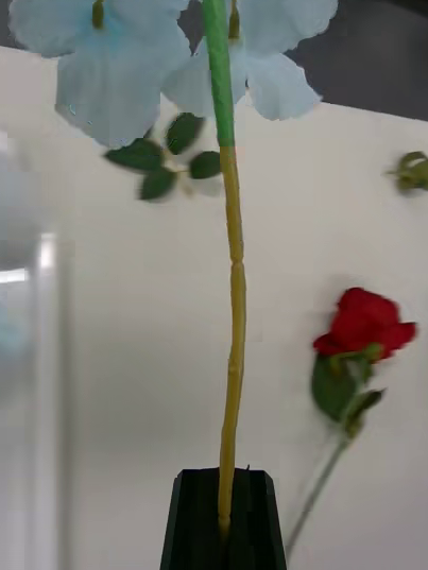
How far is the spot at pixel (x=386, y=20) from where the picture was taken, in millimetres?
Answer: 2146 millimetres
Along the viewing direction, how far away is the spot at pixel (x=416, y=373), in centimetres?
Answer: 46.8 centimetres
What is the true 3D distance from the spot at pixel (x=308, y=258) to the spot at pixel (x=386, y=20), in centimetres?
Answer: 233.6 centimetres
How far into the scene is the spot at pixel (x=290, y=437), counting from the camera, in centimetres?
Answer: 38.7 centimetres
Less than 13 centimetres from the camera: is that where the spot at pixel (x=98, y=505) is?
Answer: no
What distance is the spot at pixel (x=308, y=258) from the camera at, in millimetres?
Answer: 458 millimetres
